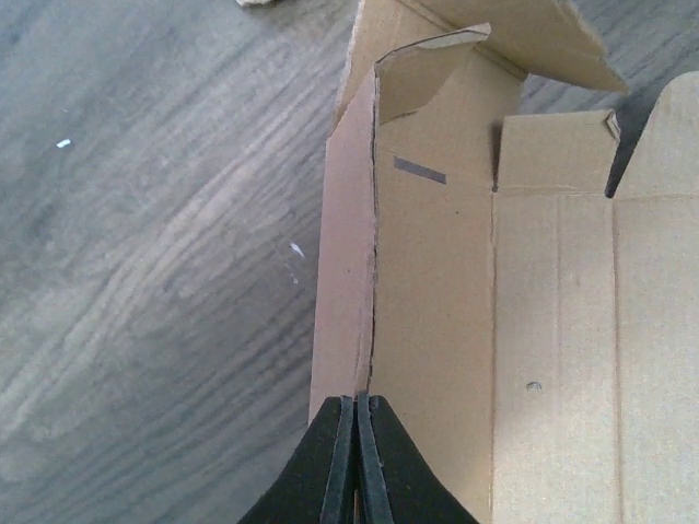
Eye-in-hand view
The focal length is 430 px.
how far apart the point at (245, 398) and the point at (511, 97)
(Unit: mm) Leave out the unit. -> 205
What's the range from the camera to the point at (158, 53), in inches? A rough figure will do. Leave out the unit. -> 12
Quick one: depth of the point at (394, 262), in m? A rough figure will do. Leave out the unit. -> 0.16
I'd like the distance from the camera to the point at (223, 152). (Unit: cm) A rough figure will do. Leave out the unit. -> 28
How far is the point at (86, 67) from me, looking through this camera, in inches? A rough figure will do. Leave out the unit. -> 14
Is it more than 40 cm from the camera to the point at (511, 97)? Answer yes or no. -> No
